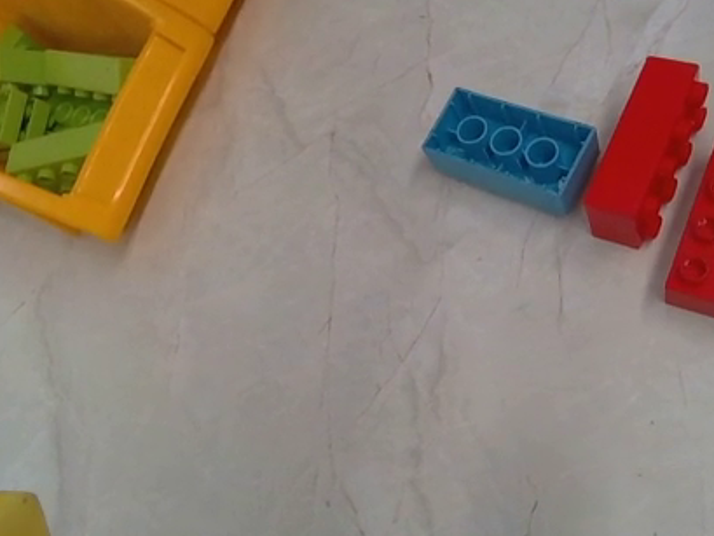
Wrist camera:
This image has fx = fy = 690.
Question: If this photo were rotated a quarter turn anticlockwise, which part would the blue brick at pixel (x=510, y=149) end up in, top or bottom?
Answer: top

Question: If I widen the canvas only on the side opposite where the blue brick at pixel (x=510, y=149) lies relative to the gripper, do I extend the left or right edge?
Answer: left

